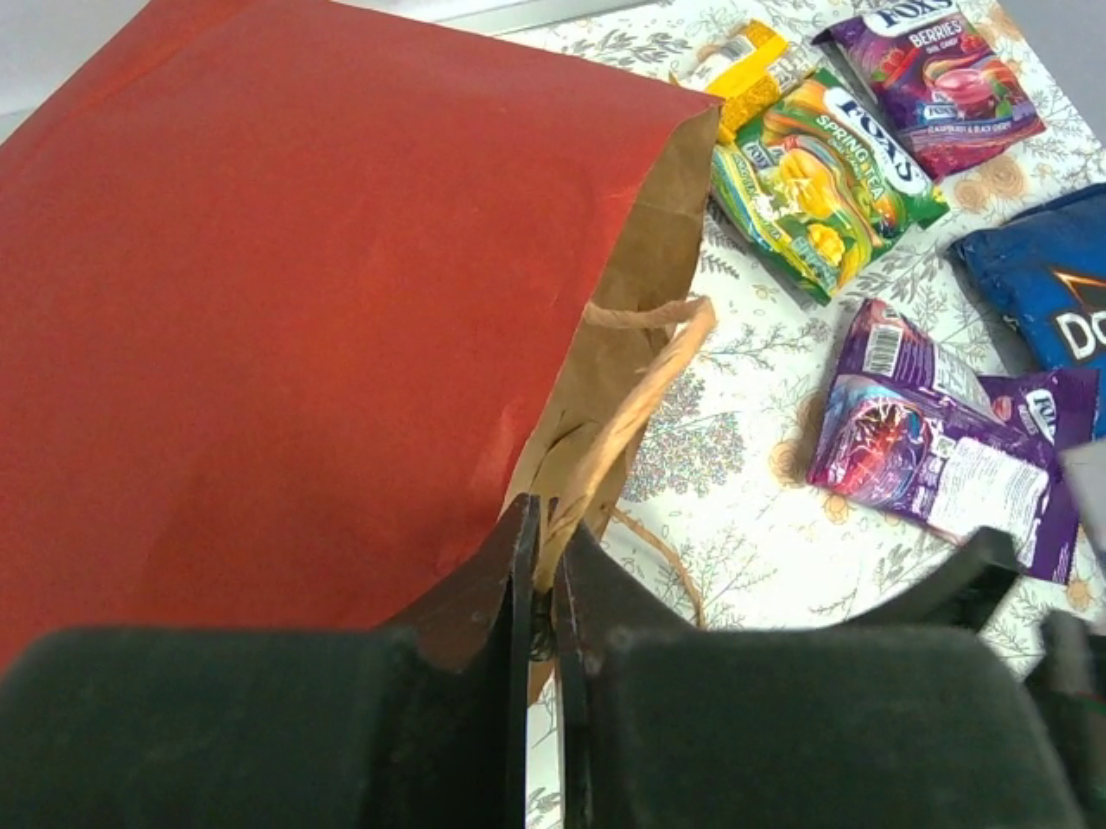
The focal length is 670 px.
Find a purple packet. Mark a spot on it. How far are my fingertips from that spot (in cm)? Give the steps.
Where the fingertips would meet: at (541, 508), depth ≈ 14.9 cm
Purple packet: at (916, 444), depth ≈ 40.0 cm
Ahead = object depth - fingertip depth = 40.0 - 14.9 = 25.1 cm
Right of the fingertips ≈ 21.9 cm
Down from the fingertips ≈ -0.6 cm
Distance = √(ahead² + right² + down²) = √(25.1² + 21.9² + (-0.6)²) = 33.3 cm
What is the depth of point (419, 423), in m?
0.161
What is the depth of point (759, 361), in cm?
42.7
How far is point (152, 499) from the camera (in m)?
0.159
